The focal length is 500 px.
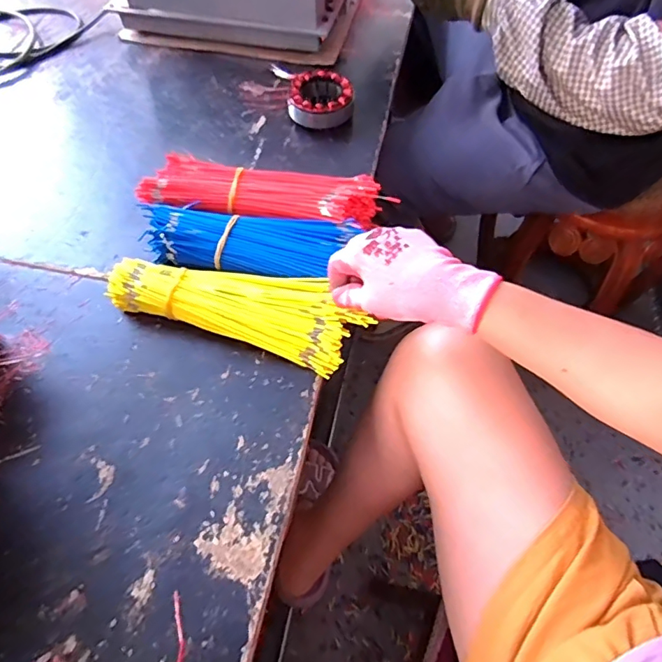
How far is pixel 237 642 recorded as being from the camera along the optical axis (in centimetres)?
37.1

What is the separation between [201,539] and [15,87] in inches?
27.95

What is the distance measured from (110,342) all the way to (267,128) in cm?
36.0

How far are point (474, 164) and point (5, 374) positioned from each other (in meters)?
0.624

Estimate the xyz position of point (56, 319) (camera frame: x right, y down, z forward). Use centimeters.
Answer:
(-28.1, -1.2, 51.7)

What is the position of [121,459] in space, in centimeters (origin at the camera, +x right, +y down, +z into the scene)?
(-18.7, 11.4, 44.8)

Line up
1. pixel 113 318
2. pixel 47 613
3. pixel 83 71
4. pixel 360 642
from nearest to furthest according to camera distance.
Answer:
pixel 47 613 < pixel 113 318 < pixel 83 71 < pixel 360 642

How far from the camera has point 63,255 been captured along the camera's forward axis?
1.850 ft

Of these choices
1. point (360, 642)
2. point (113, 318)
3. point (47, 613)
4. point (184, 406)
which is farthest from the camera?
point (360, 642)

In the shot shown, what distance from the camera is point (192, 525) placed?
416mm

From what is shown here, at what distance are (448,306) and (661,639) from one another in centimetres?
30.3

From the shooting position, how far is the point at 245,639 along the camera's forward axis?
0.373m

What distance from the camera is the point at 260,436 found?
1.488ft

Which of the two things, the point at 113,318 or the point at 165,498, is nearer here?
the point at 165,498

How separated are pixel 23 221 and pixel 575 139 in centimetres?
74.0

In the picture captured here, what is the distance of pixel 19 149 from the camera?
2.208 feet

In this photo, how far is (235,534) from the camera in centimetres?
41.0

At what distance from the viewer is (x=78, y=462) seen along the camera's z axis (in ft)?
1.463

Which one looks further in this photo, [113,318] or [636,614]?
[113,318]

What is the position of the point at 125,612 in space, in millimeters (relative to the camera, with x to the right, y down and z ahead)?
(-156, 214, 382)

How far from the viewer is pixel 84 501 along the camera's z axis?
1.409ft

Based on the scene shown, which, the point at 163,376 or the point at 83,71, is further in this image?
the point at 83,71

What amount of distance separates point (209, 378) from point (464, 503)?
0.272 meters
